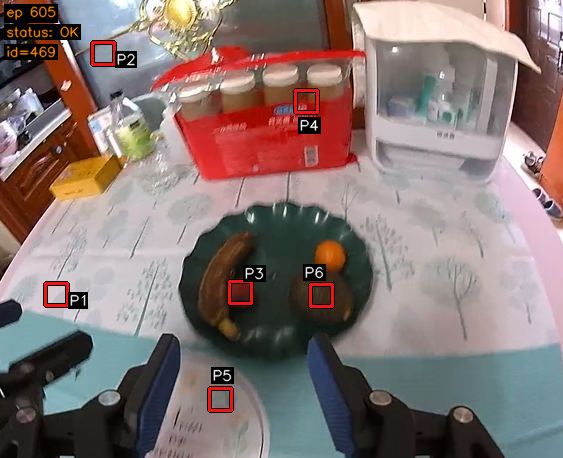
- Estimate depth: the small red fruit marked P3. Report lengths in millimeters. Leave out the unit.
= 330
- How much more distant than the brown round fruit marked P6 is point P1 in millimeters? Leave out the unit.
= 103
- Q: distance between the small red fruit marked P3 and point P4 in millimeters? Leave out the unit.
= 291
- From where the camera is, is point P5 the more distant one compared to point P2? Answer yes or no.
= no
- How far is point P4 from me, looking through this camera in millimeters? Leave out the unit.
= 418
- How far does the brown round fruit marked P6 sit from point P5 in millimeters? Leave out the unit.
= 155
